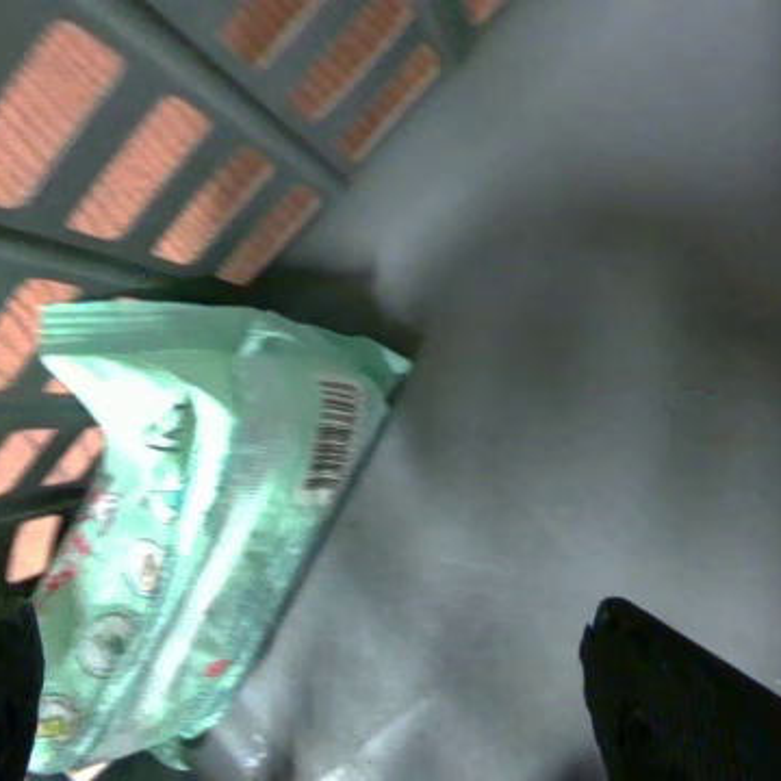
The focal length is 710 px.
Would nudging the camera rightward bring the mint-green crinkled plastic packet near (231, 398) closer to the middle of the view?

no

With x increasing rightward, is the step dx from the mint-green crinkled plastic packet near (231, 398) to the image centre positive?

yes

